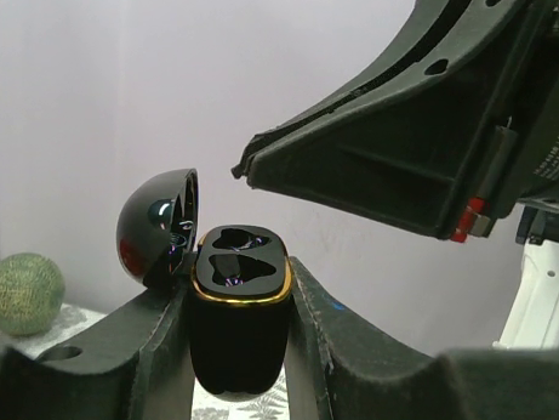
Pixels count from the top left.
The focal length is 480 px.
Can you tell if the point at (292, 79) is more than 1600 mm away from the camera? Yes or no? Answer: No.
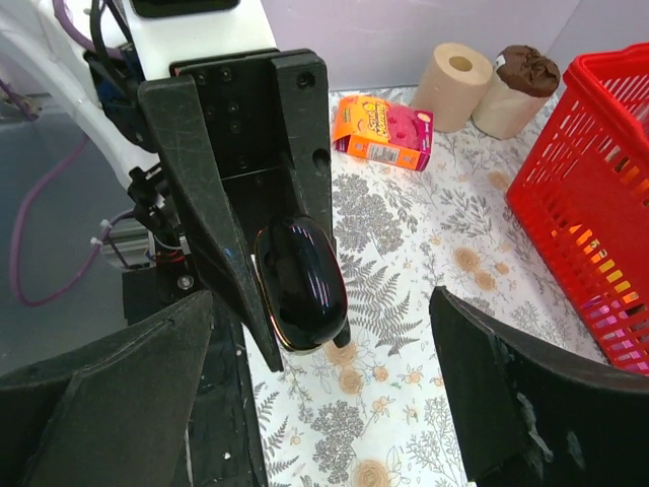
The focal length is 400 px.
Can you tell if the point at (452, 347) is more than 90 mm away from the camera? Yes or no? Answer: Yes.
